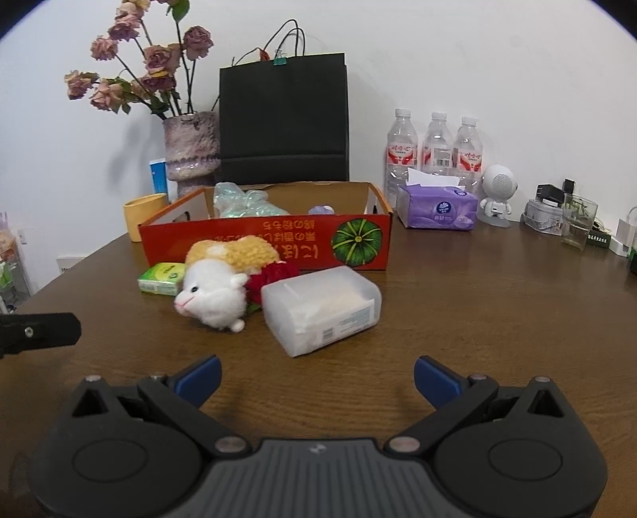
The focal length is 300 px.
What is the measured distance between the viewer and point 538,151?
51.2 centimetres

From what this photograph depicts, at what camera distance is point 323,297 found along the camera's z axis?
235mm

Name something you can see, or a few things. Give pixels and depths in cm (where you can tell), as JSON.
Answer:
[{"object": "translucent plastic box", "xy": [323, 311], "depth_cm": 22.5}, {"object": "plush hamster", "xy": [219, 287], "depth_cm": 24.1}, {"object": "purple tissue pack", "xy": [438, 209], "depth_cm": 48.4}, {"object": "red cardboard box", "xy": [170, 239], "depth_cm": 34.9}, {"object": "red flower", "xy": [275, 275]}, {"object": "green packet", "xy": [162, 278], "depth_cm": 31.7}]

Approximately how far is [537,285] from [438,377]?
333 millimetres

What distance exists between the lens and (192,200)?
0.494m

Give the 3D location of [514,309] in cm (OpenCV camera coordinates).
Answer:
(21.8, 2.4, 27.7)

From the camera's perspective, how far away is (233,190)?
1.455 feet

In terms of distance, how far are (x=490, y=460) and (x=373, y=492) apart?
0.084 feet

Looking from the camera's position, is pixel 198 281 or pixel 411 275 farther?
pixel 411 275

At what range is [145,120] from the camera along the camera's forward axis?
63.0 centimetres

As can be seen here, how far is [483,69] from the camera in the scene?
1.480 ft

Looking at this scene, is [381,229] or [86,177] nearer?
[381,229]

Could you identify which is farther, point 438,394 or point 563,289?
point 563,289

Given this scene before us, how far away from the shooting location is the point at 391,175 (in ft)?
1.899

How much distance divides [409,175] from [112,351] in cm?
54.6

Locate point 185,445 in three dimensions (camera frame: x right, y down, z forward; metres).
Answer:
(-0.028, 0.033, 0.052)

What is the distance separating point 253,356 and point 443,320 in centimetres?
17.9

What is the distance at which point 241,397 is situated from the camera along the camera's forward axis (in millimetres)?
194
